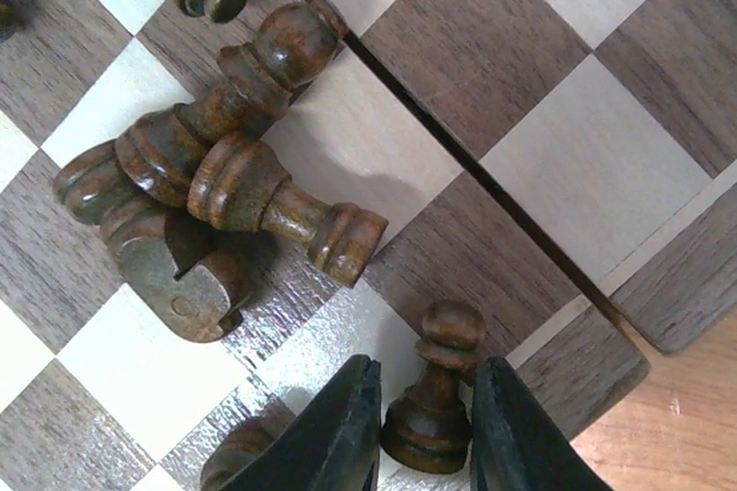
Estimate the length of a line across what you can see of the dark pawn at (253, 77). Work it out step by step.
True size ≈ 4.3 cm
Edge pixels: (137, 184), (331, 6)
Apparent size = √((331 - 137)² + (184 - 6)²) = 263 px
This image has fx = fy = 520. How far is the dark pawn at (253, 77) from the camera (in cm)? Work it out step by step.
Depth = focal length · true size / apparent size = 520 · 4.3 / 263 = 8.5 cm
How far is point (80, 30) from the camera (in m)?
0.099
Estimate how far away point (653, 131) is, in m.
0.091
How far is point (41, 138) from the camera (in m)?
0.102
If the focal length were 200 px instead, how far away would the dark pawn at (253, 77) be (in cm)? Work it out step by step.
Depth = focal length · true size / apparent size = 200 · 4.3 / 263 = 3.3 cm
